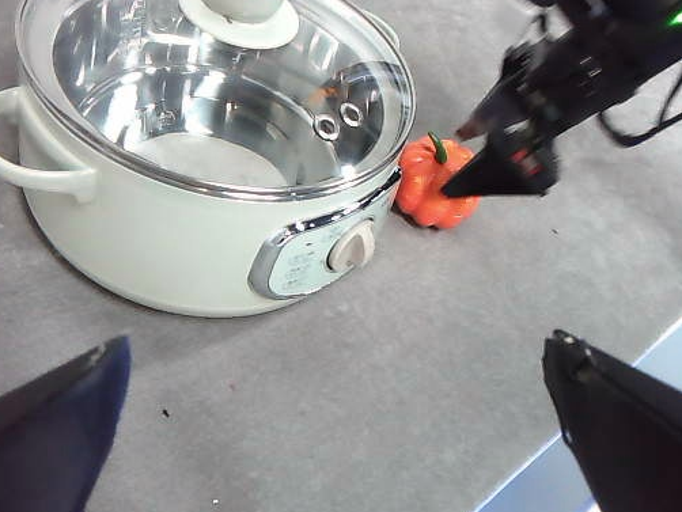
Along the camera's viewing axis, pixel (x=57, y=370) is 11.3 cm out.
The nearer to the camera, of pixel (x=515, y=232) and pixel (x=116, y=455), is pixel (x=116, y=455).
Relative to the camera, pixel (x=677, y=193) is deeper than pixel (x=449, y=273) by 16.8 cm.
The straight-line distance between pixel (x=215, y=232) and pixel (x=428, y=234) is 24.5 cm.
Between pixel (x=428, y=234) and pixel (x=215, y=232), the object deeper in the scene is pixel (x=428, y=234).
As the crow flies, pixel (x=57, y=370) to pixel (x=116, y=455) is 26.9 cm.
